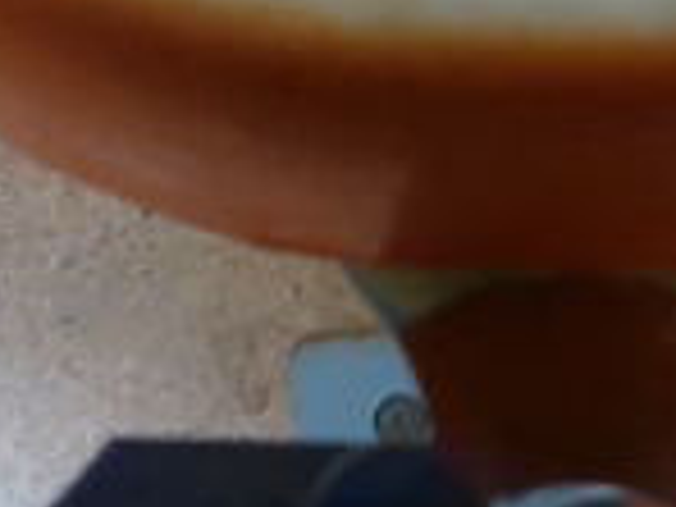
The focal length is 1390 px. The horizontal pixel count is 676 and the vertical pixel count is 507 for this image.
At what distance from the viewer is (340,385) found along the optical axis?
0.582 feet

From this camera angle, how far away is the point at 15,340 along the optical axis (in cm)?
24.3

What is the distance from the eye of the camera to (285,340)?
0.241m

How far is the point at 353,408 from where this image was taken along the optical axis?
0.579ft

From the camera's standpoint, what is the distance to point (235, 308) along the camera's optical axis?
242 millimetres

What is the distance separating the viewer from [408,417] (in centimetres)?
17.6

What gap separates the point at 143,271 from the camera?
0.243 metres

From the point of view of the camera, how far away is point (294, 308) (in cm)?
24.2

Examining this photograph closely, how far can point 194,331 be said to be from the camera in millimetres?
242

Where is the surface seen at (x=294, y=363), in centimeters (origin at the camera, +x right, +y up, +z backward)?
(-0.6, -1.4, -17.9)
